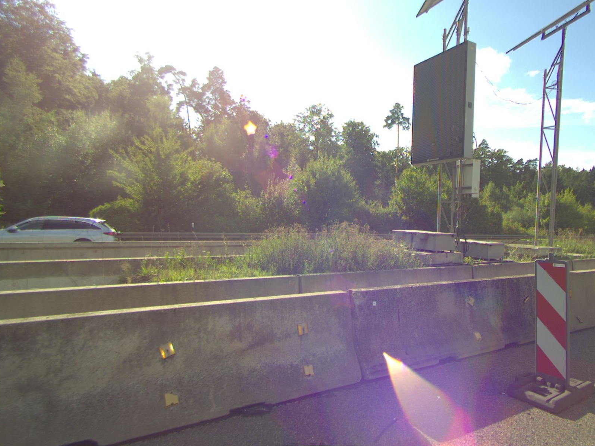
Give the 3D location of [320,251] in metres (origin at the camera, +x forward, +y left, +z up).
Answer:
(5.76, -0.37, -0.42)

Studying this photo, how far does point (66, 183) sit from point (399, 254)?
3828cm

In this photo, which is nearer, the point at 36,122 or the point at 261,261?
the point at 261,261

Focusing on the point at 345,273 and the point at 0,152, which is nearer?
the point at 345,273

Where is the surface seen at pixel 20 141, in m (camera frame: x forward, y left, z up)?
(36.24, 26.06, 7.43)

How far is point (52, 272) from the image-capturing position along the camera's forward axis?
5128 mm

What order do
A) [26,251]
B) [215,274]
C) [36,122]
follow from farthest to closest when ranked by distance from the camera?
1. [36,122]
2. [26,251]
3. [215,274]

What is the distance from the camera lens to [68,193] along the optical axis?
3683cm

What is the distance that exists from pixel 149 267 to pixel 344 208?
88.4 ft

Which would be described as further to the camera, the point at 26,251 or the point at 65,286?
the point at 26,251

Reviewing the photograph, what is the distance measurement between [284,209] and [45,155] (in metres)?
24.3

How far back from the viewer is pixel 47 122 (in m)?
39.0

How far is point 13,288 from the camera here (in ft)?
16.0

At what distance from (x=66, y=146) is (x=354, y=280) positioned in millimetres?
41287

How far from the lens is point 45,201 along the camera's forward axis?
1431 inches

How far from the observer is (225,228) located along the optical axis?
26239 mm

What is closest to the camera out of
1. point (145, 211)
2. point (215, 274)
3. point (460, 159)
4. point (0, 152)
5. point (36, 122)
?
point (215, 274)

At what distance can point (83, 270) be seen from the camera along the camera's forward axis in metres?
5.31

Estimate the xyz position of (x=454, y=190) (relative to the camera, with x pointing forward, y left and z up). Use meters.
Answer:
(7.70, -3.38, 0.68)

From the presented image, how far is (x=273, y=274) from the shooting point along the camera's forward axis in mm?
5180

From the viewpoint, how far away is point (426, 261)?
6.34 m

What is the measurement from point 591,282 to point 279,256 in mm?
5288

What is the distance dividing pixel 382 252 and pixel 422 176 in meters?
33.8
